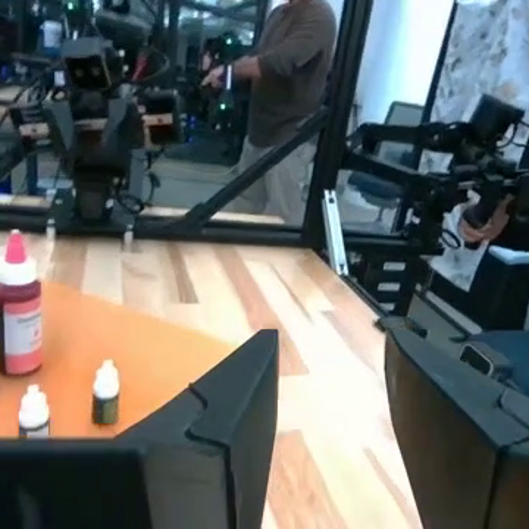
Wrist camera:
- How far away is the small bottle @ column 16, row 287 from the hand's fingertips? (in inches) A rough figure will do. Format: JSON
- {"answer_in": 14}
